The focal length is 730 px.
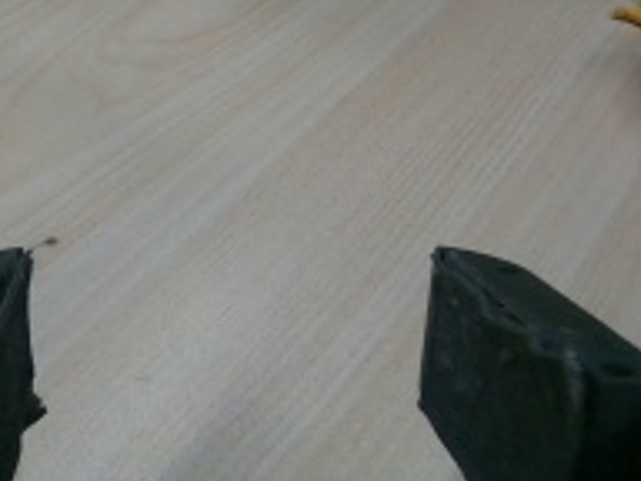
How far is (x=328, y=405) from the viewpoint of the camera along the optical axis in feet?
0.521

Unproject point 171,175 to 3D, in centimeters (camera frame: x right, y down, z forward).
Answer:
(-4.1, -1.8, 19.4)

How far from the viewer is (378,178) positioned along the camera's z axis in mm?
207

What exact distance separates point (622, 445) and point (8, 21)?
0.724 feet

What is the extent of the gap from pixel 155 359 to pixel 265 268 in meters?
0.037

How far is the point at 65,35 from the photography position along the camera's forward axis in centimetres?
22.6

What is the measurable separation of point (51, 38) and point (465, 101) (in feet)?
0.436

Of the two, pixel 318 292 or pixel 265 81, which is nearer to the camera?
pixel 318 292

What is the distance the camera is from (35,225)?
0.174 metres

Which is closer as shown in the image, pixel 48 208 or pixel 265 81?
pixel 48 208

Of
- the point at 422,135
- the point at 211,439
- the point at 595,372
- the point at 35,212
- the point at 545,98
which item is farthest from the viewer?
the point at 545,98

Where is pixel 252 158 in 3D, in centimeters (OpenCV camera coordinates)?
(-2.0, -2.3, 20.4)

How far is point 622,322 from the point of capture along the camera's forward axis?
0.621 feet

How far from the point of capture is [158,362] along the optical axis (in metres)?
0.157

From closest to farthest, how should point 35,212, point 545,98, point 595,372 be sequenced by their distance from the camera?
point 595,372 < point 35,212 < point 545,98

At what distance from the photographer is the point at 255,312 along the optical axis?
17.0cm

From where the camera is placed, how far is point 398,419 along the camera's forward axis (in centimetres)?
16.0

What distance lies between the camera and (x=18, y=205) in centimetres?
17.7

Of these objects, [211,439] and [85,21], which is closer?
[211,439]

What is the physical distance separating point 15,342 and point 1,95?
14.3 centimetres

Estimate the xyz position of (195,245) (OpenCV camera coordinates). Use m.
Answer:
(-0.032, 0.001, 0.180)

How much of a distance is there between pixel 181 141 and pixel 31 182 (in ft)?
0.145

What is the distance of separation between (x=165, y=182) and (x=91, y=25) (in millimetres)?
77
